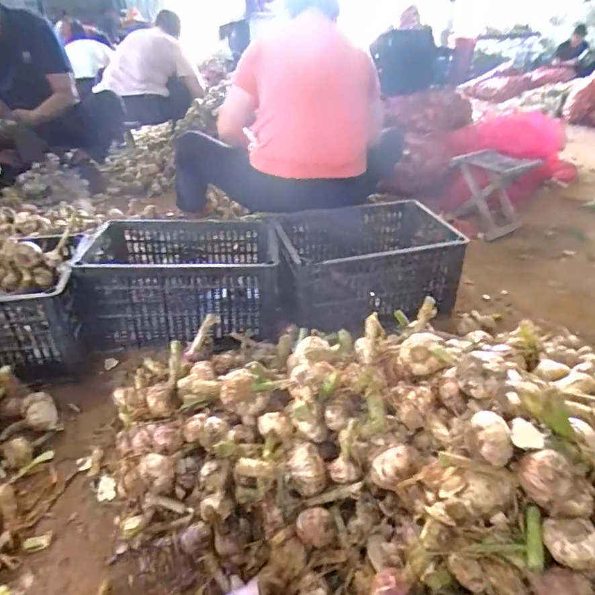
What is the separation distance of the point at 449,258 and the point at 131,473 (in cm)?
86.2

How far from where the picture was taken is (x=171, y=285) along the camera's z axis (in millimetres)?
950

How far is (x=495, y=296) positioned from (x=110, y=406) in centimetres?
107.9

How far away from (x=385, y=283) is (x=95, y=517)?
0.78m

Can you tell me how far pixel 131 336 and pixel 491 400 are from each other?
0.81 meters

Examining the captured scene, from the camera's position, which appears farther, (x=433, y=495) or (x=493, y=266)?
(x=493, y=266)

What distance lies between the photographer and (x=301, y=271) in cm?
101.5

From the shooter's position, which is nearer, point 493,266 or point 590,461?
point 590,461

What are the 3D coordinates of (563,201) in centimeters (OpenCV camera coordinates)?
(121.2, -44.0, 195.9)

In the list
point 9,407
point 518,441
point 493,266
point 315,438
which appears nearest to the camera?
point 518,441

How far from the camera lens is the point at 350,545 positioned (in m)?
0.51

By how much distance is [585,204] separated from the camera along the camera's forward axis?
6.215 ft

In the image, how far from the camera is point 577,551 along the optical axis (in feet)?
1.24

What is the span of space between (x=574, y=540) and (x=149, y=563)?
0.55 m

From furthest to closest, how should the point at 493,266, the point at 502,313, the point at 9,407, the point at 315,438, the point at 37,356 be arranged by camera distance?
the point at 493,266 > the point at 502,313 > the point at 37,356 > the point at 9,407 > the point at 315,438

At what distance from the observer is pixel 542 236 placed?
1658 mm

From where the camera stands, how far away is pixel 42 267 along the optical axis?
989mm

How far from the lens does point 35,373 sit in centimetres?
92.5

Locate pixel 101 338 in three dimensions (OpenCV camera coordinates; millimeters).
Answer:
(-449, 93, 982)

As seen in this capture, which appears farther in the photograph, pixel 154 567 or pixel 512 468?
pixel 154 567

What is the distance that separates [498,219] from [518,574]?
5.913 feet

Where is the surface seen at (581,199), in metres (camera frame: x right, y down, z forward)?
(1.292, -0.447, 1.950)

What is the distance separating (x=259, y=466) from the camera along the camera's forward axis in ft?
1.80
